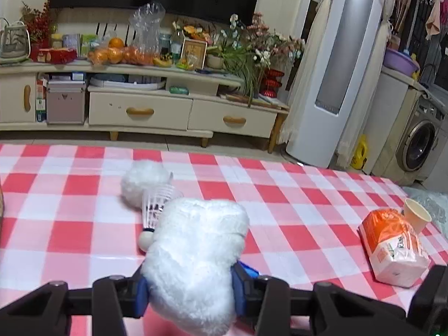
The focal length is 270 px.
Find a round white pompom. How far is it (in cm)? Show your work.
Position in the image: (146, 174)
Edges: (123, 198), (160, 163)
Apparent span = √((160 - 123)² + (198 - 163)²) = 51 px
True span ≈ 6.4 cm
Distance from the camera = focal length · true span / apparent span = 270 · 6.4 / 51 = 33.9 cm
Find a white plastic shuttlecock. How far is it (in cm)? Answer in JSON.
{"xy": [156, 197], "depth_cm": 32.0}
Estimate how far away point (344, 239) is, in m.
0.383
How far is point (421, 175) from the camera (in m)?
1.748
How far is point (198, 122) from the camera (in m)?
1.354
